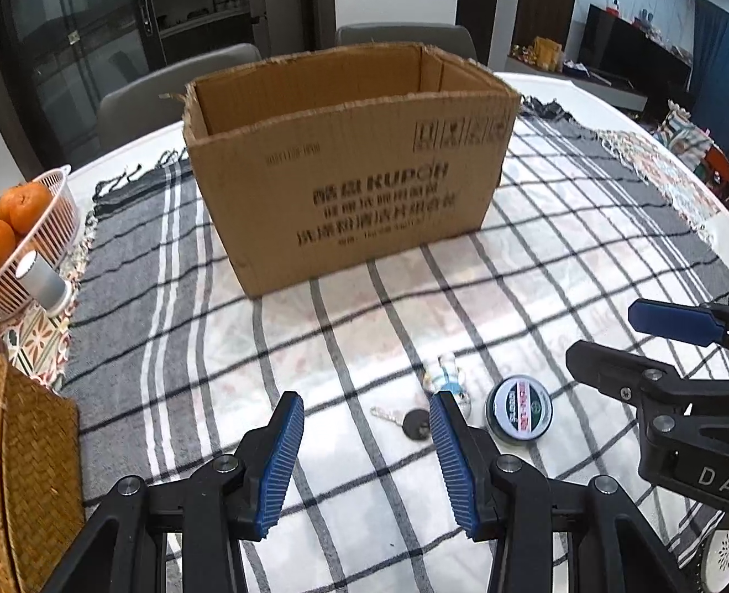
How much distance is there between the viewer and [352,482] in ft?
0.632

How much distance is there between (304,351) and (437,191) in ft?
0.524

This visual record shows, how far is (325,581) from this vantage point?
0.500 ft

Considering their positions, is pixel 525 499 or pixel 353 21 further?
pixel 353 21

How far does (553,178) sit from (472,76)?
0.217 meters

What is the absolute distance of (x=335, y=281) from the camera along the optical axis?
0.936 ft

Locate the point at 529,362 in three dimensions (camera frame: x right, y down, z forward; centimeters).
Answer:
(12.8, 5.0, 23.9)

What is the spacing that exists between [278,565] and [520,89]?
880 mm

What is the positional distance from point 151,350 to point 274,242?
14.5 centimetres

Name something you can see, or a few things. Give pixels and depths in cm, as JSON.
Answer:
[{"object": "cardboard box", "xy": [349, 170], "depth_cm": 20.9}, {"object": "little white-and-blue figurine", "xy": [448, 375], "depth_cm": 21.6}, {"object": "dark-headed key", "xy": [415, 424], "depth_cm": 21.2}]

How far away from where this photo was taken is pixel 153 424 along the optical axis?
21.0 centimetres

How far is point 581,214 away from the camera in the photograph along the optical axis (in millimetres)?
345

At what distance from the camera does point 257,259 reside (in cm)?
24.0

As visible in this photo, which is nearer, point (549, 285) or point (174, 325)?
point (174, 325)

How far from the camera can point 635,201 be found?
37.5cm

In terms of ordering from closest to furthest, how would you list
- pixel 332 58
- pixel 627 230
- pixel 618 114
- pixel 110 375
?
pixel 110 375, pixel 332 58, pixel 627 230, pixel 618 114

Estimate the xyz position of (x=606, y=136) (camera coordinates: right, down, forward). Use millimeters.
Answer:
(489, -333, 506)

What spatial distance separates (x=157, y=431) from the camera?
20.7 centimetres
